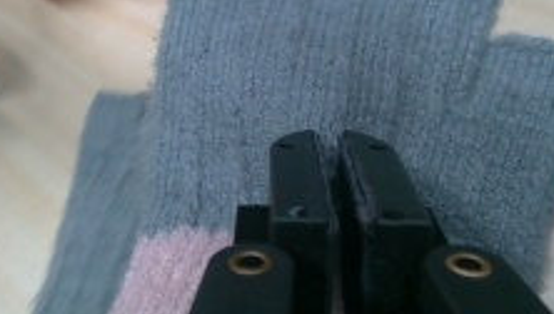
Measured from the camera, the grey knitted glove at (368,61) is 12.5 cm away.
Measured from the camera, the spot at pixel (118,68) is 23.8 cm away.
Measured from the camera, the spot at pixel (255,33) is 13.3 cm away.
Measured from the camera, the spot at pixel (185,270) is 13.2 cm away.
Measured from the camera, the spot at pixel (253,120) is 13.1 cm away.
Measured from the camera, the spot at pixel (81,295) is 18.2 cm away.
